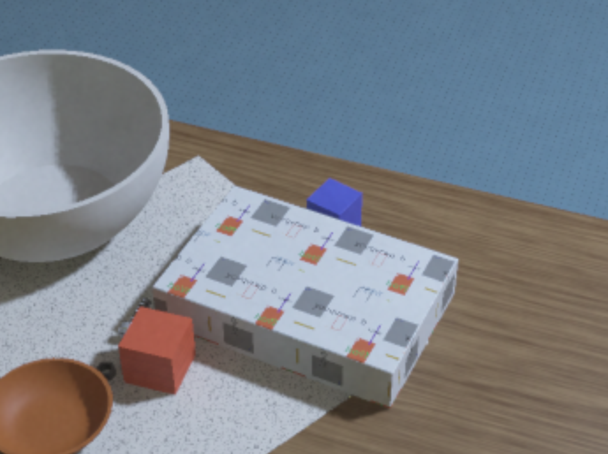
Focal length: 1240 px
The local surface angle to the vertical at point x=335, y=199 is 90 degrees.
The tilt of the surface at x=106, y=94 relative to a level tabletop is 74 degrees.
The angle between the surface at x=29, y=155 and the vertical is 44 degrees.
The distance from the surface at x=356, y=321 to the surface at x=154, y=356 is 0.146m.
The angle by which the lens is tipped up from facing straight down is 47 degrees.
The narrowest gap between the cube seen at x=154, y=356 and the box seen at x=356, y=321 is 0.015m.
